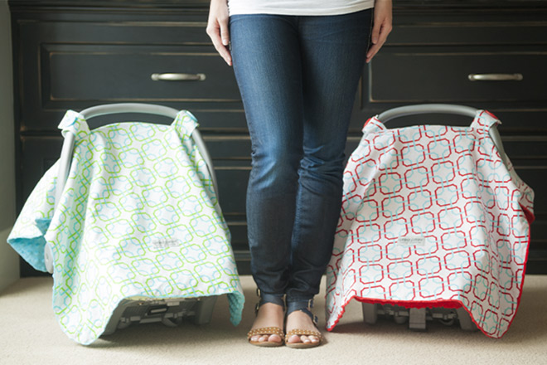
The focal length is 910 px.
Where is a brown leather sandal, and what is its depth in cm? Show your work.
Pixel: (265, 329)
Edges: (256, 289), (269, 347)
Size in the image = √((269 - 256)² + (347 - 289)²) = 59 px
True size ≈ 15.3 cm
Distance = focal length × true size / size in the image = 910 × 15.3 / 59 = 236.0 cm
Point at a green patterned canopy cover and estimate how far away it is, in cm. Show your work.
Pixel: (128, 223)
Edges: (34, 266), (211, 185)
Size in the image = √((211 - 34)² + (266 - 185)²) = 195 px
True size ≈ 52.7 cm
Distance = focal length × true size / size in the image = 910 × 52.7 / 195 = 245.9 cm
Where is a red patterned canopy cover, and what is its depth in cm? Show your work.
Pixel: (431, 225)
Edges: (345, 190), (525, 261)
Size in the image = √((525 - 345)² + (261 - 190)²) = 193 px
True size ≈ 53.1 cm
Distance = focal length × true size / size in the image = 910 × 53.1 / 193 = 250.4 cm
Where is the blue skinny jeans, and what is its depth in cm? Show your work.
Pixel: (297, 139)
Edges: (289, 311), (302, 17)
Size in the image = √((302 - 289)² + (311 - 17)²) = 294 px
True size ≈ 76.1 cm
Distance = focal length × true size / size in the image = 910 × 76.1 / 294 = 235.5 cm
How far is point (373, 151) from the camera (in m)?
2.60
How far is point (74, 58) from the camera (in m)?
3.07
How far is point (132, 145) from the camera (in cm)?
258.4
